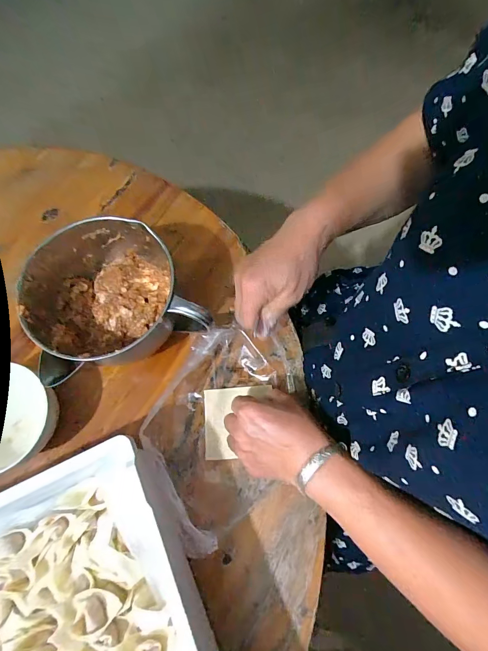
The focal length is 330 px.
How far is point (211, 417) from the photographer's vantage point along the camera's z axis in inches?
15.09

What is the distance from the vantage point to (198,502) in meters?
0.358

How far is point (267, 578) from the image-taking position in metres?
0.335

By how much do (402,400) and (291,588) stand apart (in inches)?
9.91

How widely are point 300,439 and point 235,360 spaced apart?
14.1cm

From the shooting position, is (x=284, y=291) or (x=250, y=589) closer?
(x=284, y=291)

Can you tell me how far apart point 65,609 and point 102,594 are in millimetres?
32

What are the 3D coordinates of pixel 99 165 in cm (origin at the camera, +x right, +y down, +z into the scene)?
(-22.8, -25.3, 51.5)

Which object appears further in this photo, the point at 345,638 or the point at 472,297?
the point at 345,638

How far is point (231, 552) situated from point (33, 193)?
574 millimetres

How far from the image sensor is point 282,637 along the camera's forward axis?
1.037ft

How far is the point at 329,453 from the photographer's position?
0.286 meters

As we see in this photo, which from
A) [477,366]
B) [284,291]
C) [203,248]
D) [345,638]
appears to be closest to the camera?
[477,366]

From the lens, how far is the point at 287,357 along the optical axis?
0.413m

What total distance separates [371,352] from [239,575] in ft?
0.899

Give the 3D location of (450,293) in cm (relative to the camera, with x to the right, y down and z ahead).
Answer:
(11.7, -1.8, 18.5)

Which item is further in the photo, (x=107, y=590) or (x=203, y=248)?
(x=203, y=248)

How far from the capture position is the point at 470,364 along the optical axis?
0.578 ft

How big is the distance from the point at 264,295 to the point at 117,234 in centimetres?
20.8

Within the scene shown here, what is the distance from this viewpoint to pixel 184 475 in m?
0.366

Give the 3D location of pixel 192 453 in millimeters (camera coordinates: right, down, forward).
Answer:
(-59, 149, 378)

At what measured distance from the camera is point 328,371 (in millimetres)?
339

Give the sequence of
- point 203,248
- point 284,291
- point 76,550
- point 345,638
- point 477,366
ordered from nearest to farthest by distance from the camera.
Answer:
point 477,366 < point 284,291 < point 76,550 < point 203,248 < point 345,638
